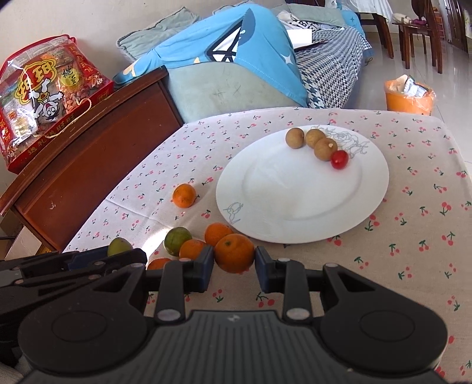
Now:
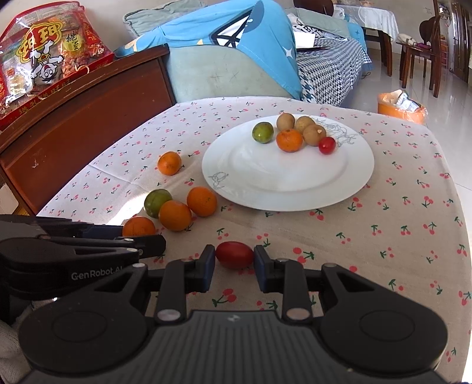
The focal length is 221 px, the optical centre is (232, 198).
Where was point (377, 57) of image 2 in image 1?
[376, 40]
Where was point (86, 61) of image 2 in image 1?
[86, 93]
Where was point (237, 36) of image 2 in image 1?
[233, 50]
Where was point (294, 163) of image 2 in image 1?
[308, 183]
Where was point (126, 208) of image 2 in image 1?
[147, 245]
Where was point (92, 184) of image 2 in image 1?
[111, 221]
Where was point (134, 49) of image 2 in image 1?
[133, 74]
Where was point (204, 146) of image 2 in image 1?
[216, 171]
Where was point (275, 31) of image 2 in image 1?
[270, 39]
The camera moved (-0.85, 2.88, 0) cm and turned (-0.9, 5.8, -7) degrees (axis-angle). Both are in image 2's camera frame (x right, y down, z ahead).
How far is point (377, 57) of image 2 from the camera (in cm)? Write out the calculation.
In image 1: (376, 40)
Lens distortion: too large to triangulate
Depth ≈ 211.7 cm
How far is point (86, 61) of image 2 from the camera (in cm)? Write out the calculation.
In image 1: (86, 93)
Lens distortion: too large to triangulate
Depth ≈ 42.3 cm
